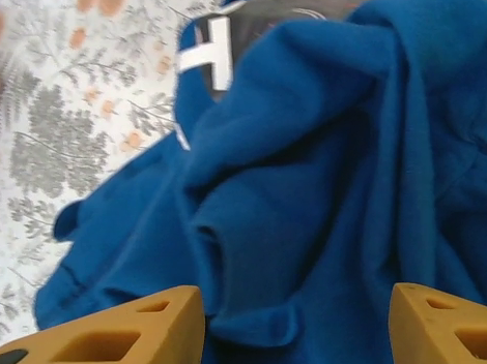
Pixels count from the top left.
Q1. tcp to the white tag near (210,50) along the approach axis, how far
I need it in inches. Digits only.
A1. 3.7

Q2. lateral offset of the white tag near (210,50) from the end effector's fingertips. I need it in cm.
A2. left: 3.3

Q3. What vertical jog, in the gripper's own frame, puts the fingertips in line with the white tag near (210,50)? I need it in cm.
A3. up: 3.9

